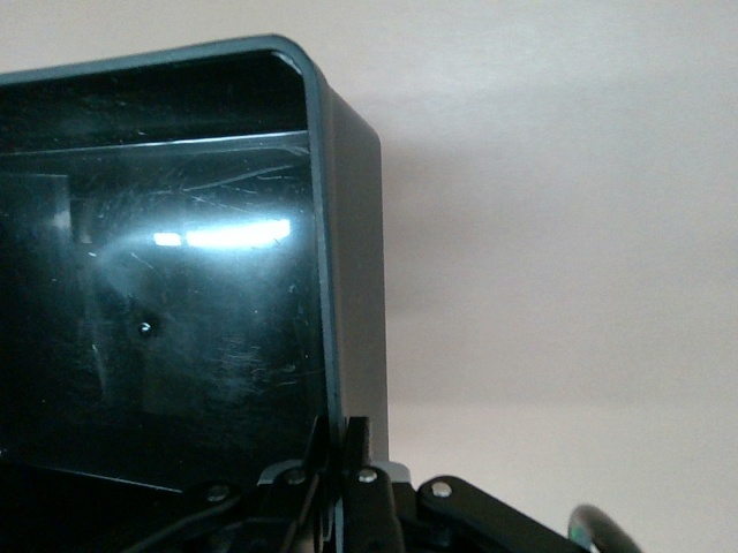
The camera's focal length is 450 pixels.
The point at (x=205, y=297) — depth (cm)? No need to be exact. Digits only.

27

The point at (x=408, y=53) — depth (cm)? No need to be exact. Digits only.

32

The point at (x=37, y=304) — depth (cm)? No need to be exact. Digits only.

29

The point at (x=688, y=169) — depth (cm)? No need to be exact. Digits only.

33

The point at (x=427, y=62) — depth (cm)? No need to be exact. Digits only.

32

